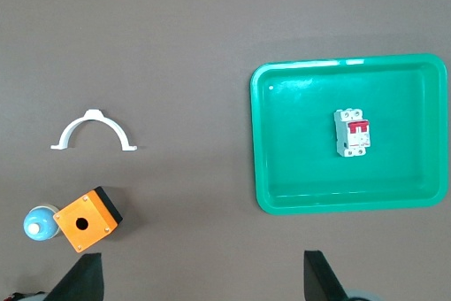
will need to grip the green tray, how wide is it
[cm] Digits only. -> 33.8
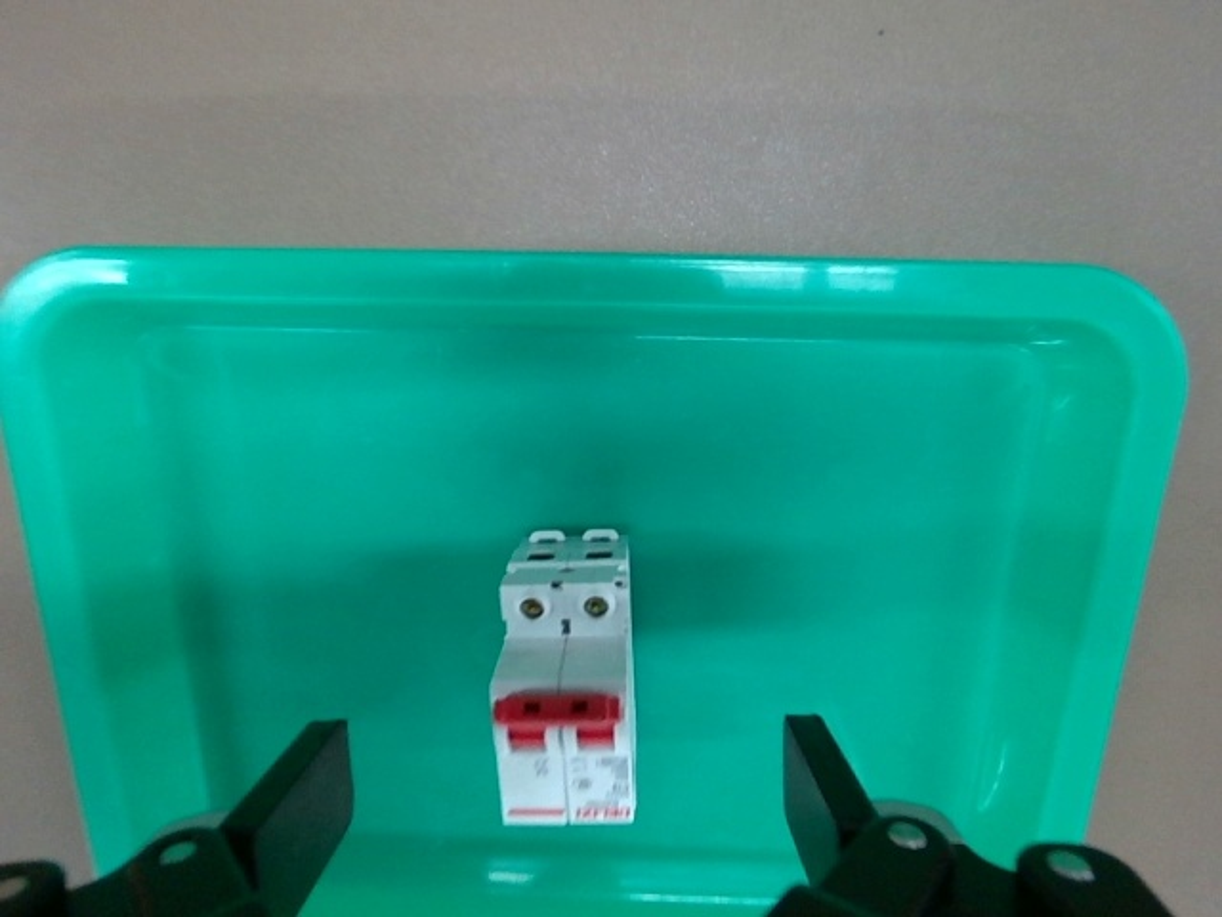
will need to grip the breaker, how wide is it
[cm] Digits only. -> 3.6
